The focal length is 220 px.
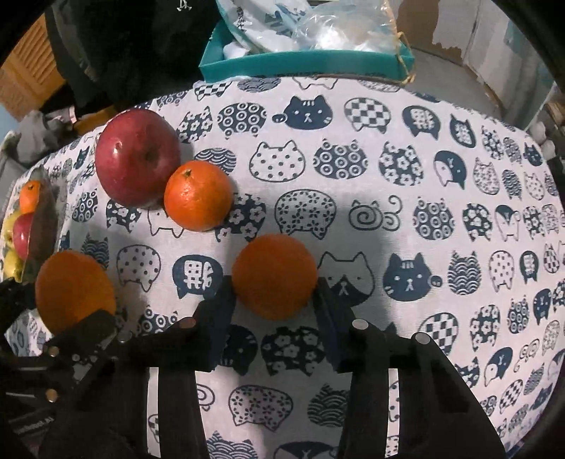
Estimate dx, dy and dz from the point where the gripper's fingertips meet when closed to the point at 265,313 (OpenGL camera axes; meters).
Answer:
(-0.005, -0.006, 0.025)

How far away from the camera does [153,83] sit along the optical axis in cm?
42.5

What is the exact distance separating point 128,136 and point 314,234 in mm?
138

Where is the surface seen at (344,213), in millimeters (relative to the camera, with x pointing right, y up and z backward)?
(49, 10, -144)

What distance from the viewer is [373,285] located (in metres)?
0.13

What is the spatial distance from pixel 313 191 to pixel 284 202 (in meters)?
0.02

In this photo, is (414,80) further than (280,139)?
Yes

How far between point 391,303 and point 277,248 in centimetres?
8.7

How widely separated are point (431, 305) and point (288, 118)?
17.9 centimetres

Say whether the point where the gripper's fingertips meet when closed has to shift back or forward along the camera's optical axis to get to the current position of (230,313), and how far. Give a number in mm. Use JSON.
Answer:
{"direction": "back", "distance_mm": 31}

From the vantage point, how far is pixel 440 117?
0.14 m

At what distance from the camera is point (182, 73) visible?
45.0 cm

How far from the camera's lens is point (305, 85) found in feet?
0.53

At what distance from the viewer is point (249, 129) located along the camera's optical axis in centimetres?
16.6

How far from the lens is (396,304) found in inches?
4.74

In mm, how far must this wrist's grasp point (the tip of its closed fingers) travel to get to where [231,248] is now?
40

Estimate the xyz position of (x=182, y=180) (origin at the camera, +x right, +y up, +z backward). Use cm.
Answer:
(-5.4, 2.8, -11.9)

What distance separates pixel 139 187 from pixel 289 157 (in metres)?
0.11

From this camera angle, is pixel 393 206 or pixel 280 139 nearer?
pixel 393 206

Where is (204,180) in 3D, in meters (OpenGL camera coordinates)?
(-0.040, 0.028, -0.121)

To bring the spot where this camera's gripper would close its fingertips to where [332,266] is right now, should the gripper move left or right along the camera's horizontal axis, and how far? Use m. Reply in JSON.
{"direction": "right", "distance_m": 0.037}

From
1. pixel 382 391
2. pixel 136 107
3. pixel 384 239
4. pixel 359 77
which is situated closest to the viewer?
pixel 382 391

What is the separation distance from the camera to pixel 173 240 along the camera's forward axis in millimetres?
149

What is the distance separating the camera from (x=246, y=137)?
6.52 inches

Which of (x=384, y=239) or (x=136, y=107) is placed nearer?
(x=384, y=239)

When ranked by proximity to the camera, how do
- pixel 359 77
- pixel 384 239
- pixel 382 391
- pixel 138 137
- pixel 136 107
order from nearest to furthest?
pixel 382 391 → pixel 138 137 → pixel 384 239 → pixel 136 107 → pixel 359 77

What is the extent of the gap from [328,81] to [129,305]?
25.1cm
